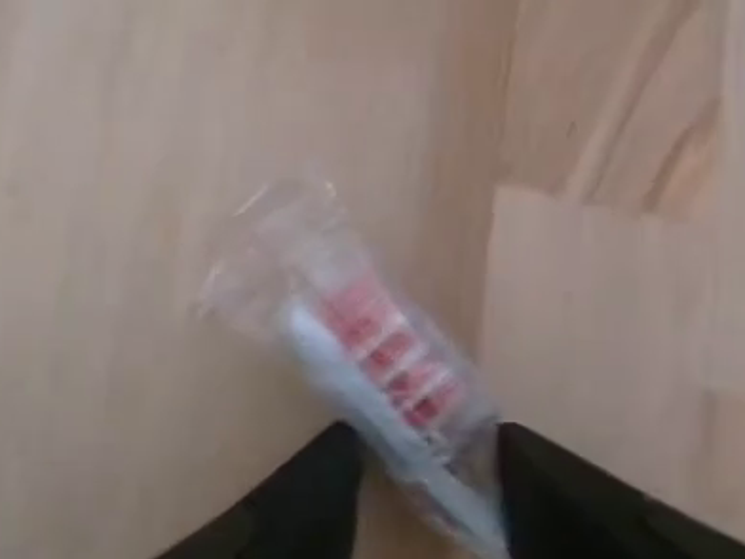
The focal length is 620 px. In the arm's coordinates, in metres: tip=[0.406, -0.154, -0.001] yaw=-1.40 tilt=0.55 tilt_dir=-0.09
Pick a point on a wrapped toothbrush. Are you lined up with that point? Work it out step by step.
Wrapped toothbrush: at (365, 366)
Where the gripper would land: (428, 455)
Error right in the picture ≈ -0.013 m
Error up in the picture ≈ 0.014 m
Picture right, in the arm's axes = (cos(yaw), sin(yaw)) = (cos(-1.40), sin(-1.40)) = (0.170, -0.985)
Picture up, in the arm's axes = (-sin(yaw), cos(yaw)) = (0.985, 0.170)
Move = error right × picture right + error up × picture up = -0.013 × (0.170, -0.985) + 0.014 × (0.985, 0.170) = (0.012, 0.015) m
New position = tip + move = (0.406, -0.154) + (0.012, 0.015) = (0.418, -0.139) m
Length of the move = √(0.012² + 0.015²) = 0.019 m
Lined up (within 0.02 m)? 0.019 < 0.02, so yes
